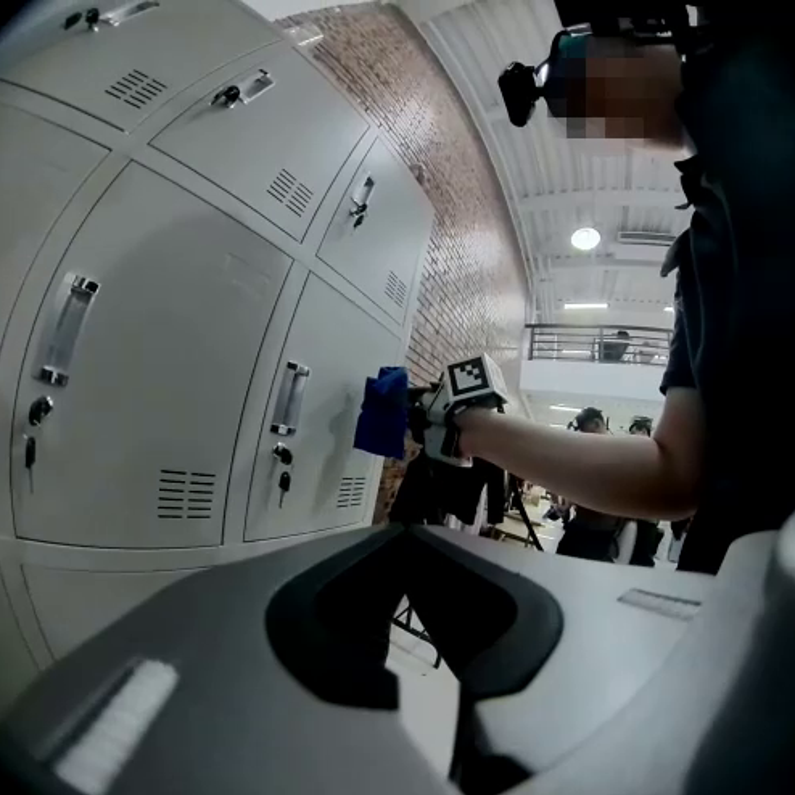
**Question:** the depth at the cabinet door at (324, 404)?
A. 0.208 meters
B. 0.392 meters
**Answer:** B

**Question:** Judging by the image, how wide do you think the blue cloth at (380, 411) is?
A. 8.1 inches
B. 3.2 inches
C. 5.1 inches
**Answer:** B

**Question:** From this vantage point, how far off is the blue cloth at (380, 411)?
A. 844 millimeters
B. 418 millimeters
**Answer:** B

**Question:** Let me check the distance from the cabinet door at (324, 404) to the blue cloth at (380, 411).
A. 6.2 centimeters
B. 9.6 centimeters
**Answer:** B

